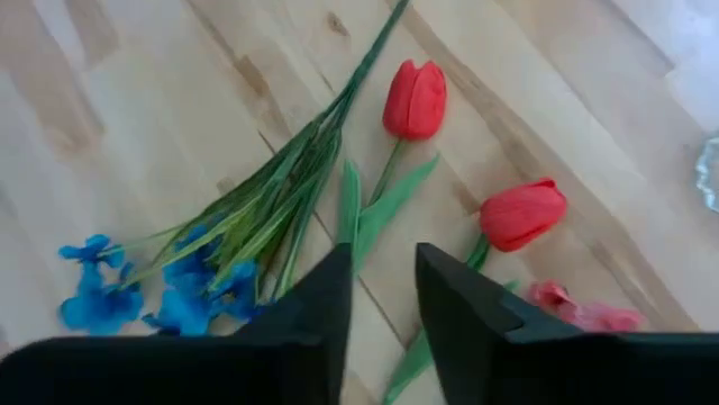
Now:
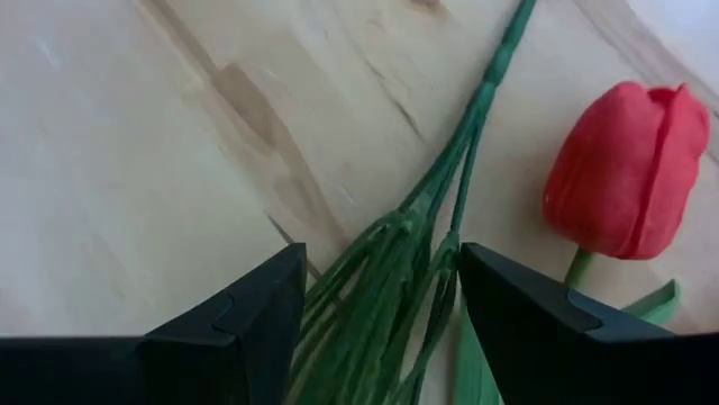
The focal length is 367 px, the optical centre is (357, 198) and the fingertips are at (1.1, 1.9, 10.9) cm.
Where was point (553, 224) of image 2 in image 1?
[384, 125]
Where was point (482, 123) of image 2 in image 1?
[360, 81]
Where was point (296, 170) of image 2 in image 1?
[272, 108]
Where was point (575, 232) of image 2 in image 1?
[390, 127]
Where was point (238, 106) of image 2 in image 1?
[247, 77]
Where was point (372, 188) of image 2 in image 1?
[308, 115]
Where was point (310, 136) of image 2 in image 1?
[280, 92]
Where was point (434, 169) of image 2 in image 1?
[336, 101]
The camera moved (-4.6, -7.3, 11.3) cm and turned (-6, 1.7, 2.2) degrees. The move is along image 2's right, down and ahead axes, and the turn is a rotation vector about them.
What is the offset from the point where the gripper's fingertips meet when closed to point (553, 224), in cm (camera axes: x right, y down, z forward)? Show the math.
Same point in image 1: (384, 125)
Lens distortion: small
Corrected for the turn = (384, 125) rotated by (6, -1.7, -2.2) degrees = (370, 83)
Shift in x = 370 - 553 = -183 px
Pixels from centre = 370 - 357 = 13 px
Depth = (focal length · move right - pixels from centre · move ahead) / shift = (367 · (-4.6) - 13 · 11.3) / (-183) = (-1688.2 - 146.9) / (-183) = -1835.1 / (-183) = 10.0 cm
Right of the camera = (x - centre x) · depth / focal length = (553 - 357) · 10.0 / 367 = 5.3 cm
Down from the camera = (y - centre y) · depth / focal length = (224 - 198) · 10.0 / 367 = 0.7 cm
Offset = (right, down, depth) - fingertips = (5.3, 0.7, 10.0) - (1.1, 1.9, 10.9) = (4.2, -1.2, -0.9) cm
Is that point where the fingertips would close? maybe
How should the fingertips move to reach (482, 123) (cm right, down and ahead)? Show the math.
Same point in image 1: (360, 81)
Lens distortion: small
Corrected for the turn = (360, 81) rotated by (6, -1.7, -2.2) degrees = (344, 37)
Shift in x = 344 - 482 = -138 px
Pixels from centre = 344 - 357 = -13 px
Depth = (focal length · move right - pixels from centre · move ahead) / shift = (367 · (-4.6) - (-13) · 11.3) / (-138) = (-1688.2 - (-146.9)) / (-138) = -1541.3 / (-138) = 11.2 cm
Right of the camera = (x - centre x) · depth / focal length = (482 - 357) · 11.2 / 367 = 3.8 cm
Down from the camera = (y - centre y) · depth / focal length = (123 - 198) · 11.2 / 367 = -2.3 cm
Offset = (right, down, depth) - fingertips = (3.8, -2.3, 11.2) - (1.1, 1.9, 10.9) = (2.7, -4.2, 0.3) cm
Is that point where the fingertips would close? no
